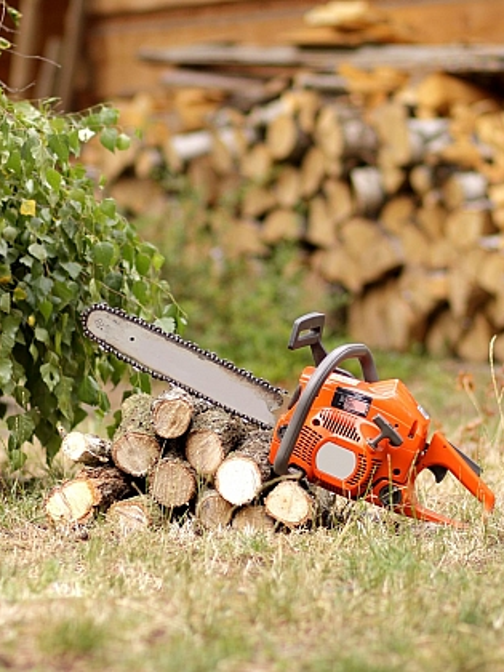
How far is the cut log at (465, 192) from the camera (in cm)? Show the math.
Opposite edges: (443, 189), (486, 189)
Actual size ≈ 25.2 cm
Size in the image = 486 - 443 = 43 px
Focal length ≈ 2580 px
Depth = focal length × actual size / size in the image = 2580 × 25.2 / 43 = 1512.0 cm
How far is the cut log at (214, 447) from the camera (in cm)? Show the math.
Opposite edges: (238, 418), (195, 472)
Actual size ≈ 19.8 cm
Size in the image = √((238 - 195)² + (472 - 418)²) = 69 px
Depth = focal length × actual size / size in the image = 2580 × 19.8 / 69 = 740.3 cm
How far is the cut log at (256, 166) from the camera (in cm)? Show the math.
Opposite edges: (258, 143), (258, 184)
Actual size ≈ 26.5 cm
Size in the image = 184 - 143 = 41 px
Depth = focal length × actual size / size in the image = 2580 × 26.5 / 41 = 1667.6 cm
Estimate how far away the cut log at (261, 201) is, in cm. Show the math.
Opposite edges: (242, 203), (277, 203)
Actual size ≈ 23.2 cm
Size in the image = 277 - 242 = 35 px
Depth = focal length × actual size / size in the image = 2580 × 23.2 / 35 = 1710.2 cm
